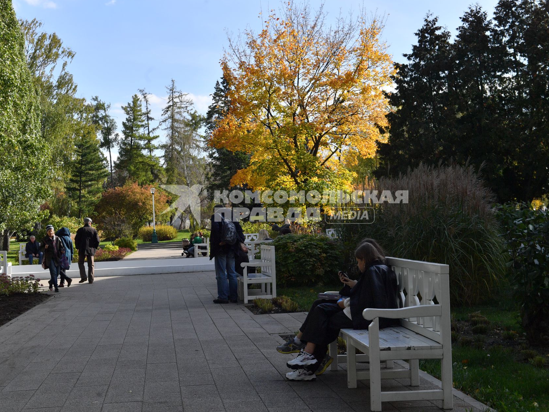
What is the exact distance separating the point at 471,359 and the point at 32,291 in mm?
9747

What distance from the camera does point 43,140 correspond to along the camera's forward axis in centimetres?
2392

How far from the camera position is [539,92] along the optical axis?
23472 mm

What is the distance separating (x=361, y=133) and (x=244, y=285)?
11118 millimetres

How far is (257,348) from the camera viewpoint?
5.76 m

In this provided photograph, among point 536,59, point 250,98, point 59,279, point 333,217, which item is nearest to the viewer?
point 333,217

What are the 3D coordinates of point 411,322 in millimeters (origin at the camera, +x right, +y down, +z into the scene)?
(1178, 1005, 4333)

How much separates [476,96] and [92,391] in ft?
79.0

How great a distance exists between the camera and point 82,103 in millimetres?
38518

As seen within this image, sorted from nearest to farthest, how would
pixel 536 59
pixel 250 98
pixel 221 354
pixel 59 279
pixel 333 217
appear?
pixel 221 354 → pixel 333 217 → pixel 59 279 → pixel 250 98 → pixel 536 59

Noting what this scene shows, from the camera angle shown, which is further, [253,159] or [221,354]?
[253,159]

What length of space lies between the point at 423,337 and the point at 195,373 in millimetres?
2134

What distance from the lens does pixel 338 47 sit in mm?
18659

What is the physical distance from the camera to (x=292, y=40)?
1840cm

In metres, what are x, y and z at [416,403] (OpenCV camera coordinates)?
(1.10, 1.53, 3.89)

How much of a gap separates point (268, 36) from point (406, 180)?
12.1 metres

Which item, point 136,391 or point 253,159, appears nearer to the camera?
point 136,391

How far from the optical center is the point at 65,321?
8.02 meters

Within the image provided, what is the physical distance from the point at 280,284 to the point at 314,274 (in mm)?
858

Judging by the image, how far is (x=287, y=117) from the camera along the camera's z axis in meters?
18.2

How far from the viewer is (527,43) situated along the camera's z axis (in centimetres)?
2379

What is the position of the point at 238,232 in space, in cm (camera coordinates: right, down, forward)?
(-69, 50, 956)

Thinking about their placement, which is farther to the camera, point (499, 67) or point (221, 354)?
point (499, 67)
